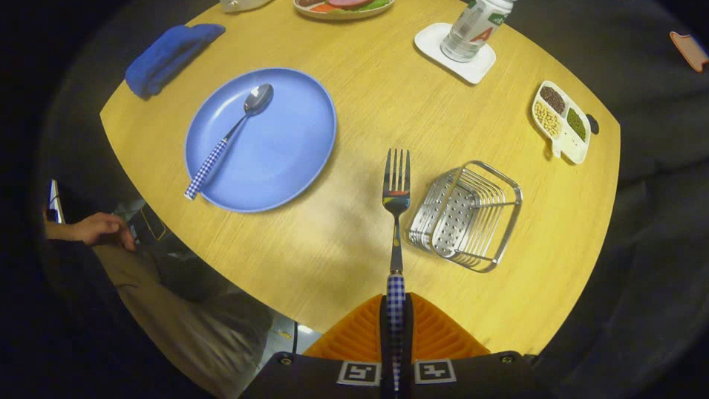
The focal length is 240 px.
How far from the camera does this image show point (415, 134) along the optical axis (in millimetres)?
309

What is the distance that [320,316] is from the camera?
0.27 metres

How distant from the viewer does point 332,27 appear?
32.9 cm

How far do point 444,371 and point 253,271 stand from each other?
0.27 m

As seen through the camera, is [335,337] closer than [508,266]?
Yes

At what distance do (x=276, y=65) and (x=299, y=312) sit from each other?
1.330 feet

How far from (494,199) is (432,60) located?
0.28 meters

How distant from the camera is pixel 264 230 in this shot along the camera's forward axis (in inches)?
11.21

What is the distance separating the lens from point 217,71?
31.3cm

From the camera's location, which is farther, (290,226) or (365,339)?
(290,226)

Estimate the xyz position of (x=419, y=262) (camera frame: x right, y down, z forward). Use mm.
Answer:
(80, 91, 287)

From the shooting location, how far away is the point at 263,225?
286mm

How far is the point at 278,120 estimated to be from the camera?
0.30 m

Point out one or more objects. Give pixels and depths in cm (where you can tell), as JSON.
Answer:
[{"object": "wooden table", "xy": [378, 102], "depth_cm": 31.3}, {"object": "white coaster", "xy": [432, 47], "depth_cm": 32.6}, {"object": "spoon", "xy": [258, 99], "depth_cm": 28.5}, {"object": "fork", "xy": [395, 210]}, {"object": "bottle", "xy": [479, 20]}, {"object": "wire cutlery holder", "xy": [467, 216]}]

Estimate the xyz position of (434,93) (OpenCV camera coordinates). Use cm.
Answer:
(11.3, -18.3, 32.0)

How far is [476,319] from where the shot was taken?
275mm

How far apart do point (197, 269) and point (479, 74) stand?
628 mm
